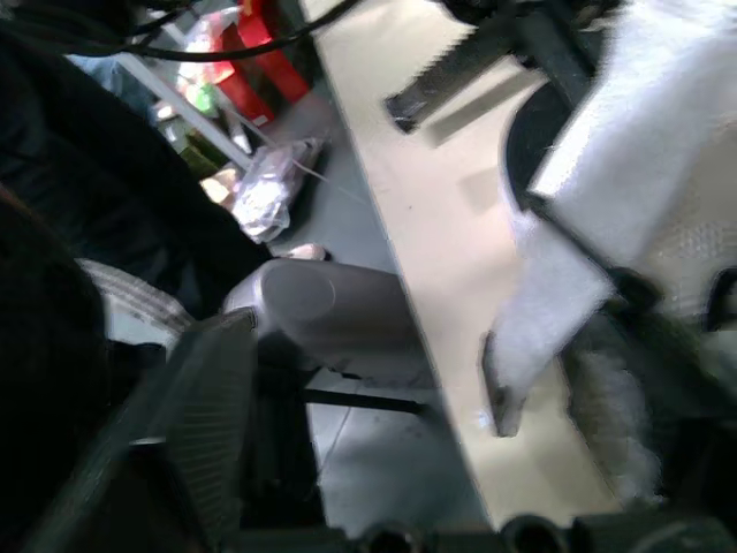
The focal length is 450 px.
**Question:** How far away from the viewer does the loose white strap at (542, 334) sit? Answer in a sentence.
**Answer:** The estimated depth of the loose white strap at (542, 334) from the camera is 90 mm.

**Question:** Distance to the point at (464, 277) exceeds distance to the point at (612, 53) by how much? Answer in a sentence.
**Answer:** The point at (464, 277) is farther from the camera than the point at (612, 53) by 82 mm.

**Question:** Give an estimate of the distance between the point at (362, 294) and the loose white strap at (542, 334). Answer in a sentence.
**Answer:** From the point at (362, 294) to the loose white strap at (542, 334) it is 269 mm.

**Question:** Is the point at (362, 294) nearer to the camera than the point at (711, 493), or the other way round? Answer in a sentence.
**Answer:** Looking at the point at (711, 493) and the point at (362, 294), the camera sits closer to the point at (711, 493).

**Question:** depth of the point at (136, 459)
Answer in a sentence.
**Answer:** Along the camera's viewing axis, the point at (136, 459) is 62 mm out.

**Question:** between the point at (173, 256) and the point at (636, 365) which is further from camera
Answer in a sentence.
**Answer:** Out of the point at (173, 256) and the point at (636, 365), the one further from the camera is the point at (173, 256).

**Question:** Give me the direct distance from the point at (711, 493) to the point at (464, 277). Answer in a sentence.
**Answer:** The estimated distance from the point at (464, 277) to the point at (711, 493) is 105 mm.

